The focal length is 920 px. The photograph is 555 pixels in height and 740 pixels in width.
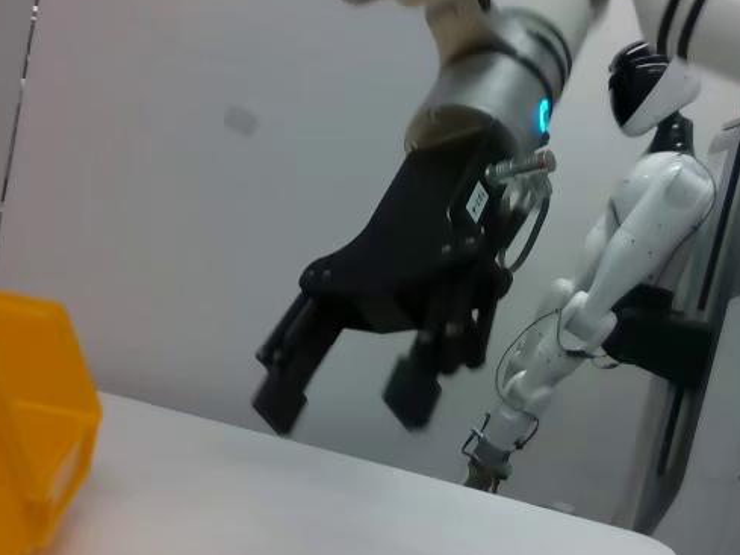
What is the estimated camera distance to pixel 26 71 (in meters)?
0.824

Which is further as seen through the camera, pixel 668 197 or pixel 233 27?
pixel 668 197

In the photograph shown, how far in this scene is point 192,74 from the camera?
83.5 cm

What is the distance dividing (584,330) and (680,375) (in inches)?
8.77

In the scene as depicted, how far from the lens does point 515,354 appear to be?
201.6cm

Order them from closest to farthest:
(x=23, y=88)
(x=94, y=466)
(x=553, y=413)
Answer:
(x=94, y=466) → (x=23, y=88) → (x=553, y=413)

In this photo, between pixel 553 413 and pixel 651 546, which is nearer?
pixel 651 546

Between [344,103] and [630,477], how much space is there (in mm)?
1464

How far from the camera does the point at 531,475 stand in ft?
8.630

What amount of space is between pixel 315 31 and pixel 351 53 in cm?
3.9

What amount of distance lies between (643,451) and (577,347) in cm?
30.2

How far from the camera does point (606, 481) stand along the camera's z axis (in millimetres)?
2631

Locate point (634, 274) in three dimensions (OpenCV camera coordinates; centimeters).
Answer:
(52.9, -0.6, 187.6)

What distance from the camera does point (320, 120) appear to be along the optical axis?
849 millimetres

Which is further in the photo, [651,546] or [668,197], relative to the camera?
[668,197]

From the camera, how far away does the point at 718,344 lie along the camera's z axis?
194.4cm

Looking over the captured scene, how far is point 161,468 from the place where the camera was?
0.655m

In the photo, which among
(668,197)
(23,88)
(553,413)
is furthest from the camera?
(553,413)

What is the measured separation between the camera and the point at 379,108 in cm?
85.2

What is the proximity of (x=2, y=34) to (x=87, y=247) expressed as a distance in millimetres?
198

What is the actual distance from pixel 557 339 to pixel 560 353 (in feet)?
0.093

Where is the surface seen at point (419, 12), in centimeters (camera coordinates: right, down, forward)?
(4.5, -24.2, 84.5)

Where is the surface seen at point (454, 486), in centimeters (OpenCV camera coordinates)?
(6.9, 17.2, 76.2)
